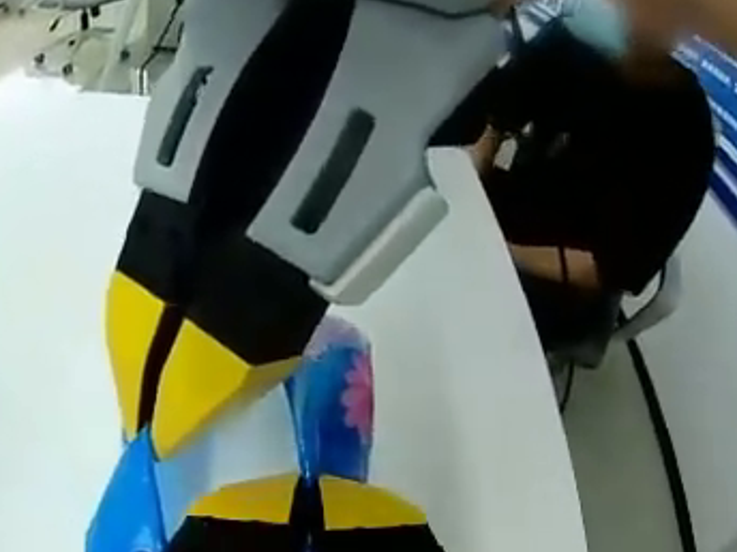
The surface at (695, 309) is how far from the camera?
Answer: 1313 mm from the camera.
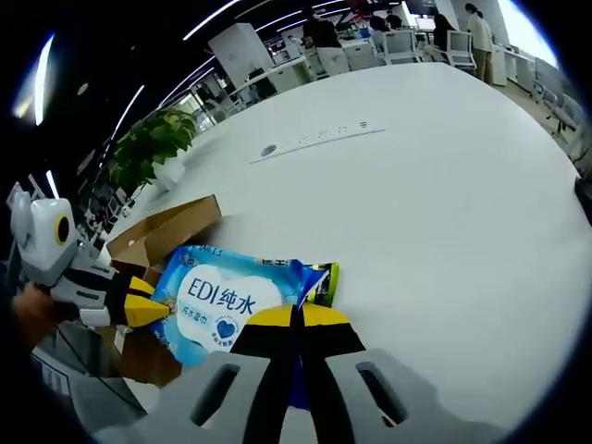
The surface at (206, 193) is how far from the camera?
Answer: 424 mm from the camera.
